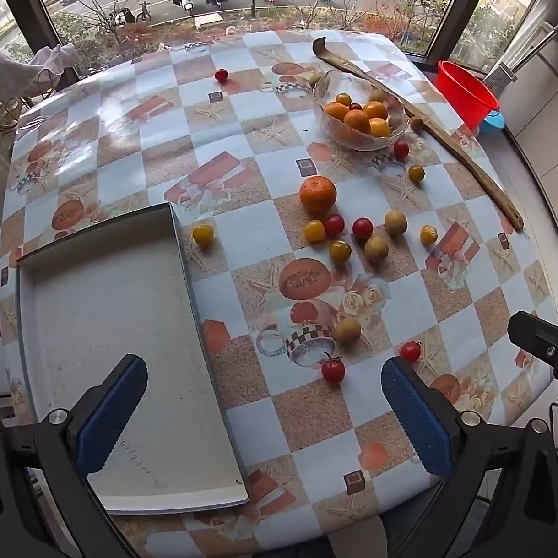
If the robot picked up the long wooden back scratcher @ (443, 132), it would carry it to the lone red tomato @ (220, 75) by moving it to the left in the frame.
From the empty grey tray @ (114, 311), the spot where the lone red tomato @ (220, 75) is lies, in the camera's frame, 8.8 centimeters right, 33.5 centimeters up and 8.4 centimeters forward.
Which way the lone red tomato @ (220, 75) moves to reach the tangerine @ (317, 193), left or right in the image: right.
The way the empty grey tray @ (114, 311) must go, vertically in the frame, to land at the long wooden back scratcher @ (443, 132) is up.
